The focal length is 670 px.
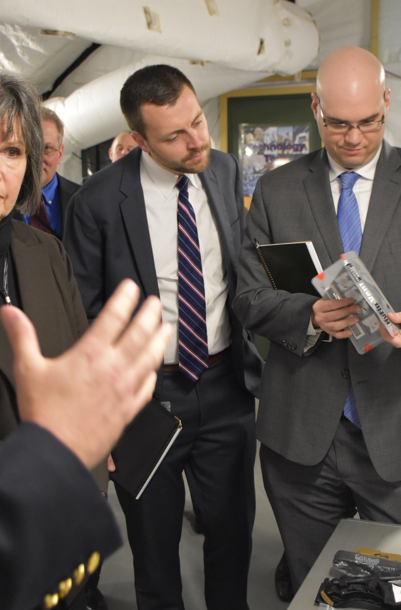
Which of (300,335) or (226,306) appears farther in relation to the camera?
(226,306)

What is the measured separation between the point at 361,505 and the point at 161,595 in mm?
868

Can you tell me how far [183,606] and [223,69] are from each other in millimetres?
4112

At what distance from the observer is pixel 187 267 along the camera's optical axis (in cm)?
237

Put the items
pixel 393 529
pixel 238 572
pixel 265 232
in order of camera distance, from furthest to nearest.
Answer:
pixel 238 572 > pixel 265 232 > pixel 393 529

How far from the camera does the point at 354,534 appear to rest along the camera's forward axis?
5.94 feet

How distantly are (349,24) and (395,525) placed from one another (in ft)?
16.6

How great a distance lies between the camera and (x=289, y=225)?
208 centimetres

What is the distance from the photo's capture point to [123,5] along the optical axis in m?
3.18

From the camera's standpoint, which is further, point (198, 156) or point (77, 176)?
point (77, 176)

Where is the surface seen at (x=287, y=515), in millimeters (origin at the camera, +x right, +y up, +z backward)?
(278, -671, -2127)

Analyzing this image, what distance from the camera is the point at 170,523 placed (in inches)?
96.2

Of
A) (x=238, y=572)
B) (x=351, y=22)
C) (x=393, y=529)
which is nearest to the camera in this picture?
(x=393, y=529)

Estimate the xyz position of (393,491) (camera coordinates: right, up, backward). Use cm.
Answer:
(57, -55, -194)

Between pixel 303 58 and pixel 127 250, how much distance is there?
11.5 feet

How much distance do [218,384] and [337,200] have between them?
2.64 ft

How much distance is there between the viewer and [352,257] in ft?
5.35

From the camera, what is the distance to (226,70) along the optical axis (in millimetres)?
5301

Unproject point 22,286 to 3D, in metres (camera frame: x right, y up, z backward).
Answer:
(-0.42, 0.04, -1.57)

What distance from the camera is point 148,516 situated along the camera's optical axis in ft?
7.87

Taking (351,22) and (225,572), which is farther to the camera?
(351,22)

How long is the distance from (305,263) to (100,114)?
3977mm

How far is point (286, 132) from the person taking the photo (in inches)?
250
